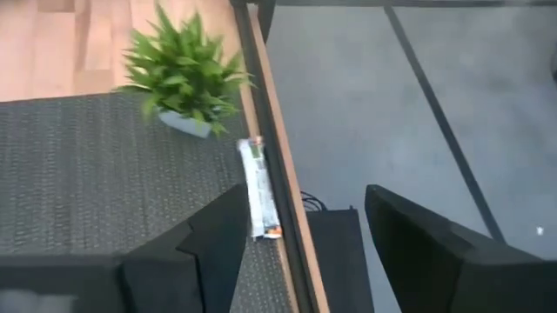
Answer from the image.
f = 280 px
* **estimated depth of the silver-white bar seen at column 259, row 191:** 37 cm
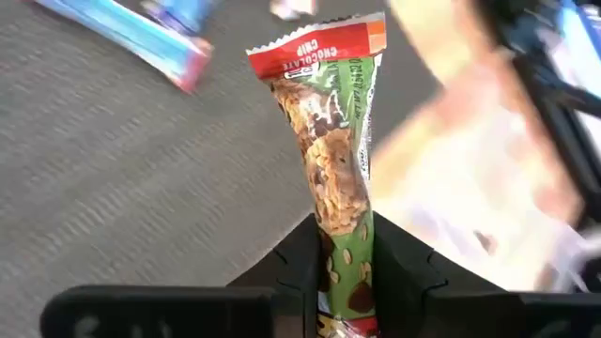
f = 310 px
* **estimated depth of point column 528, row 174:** 49 cm
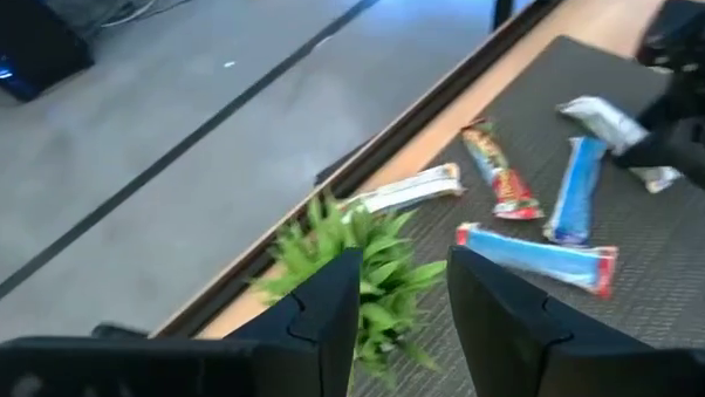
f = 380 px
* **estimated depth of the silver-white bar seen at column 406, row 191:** 39 cm
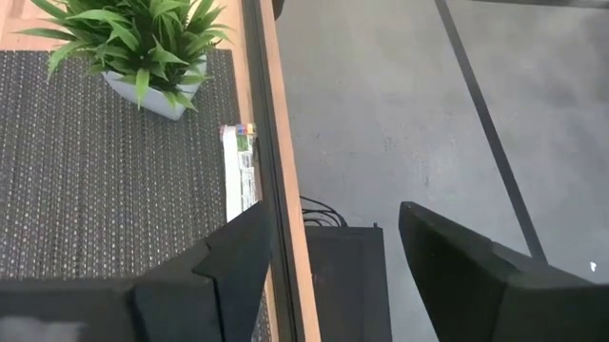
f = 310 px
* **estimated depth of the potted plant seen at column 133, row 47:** 22 cm
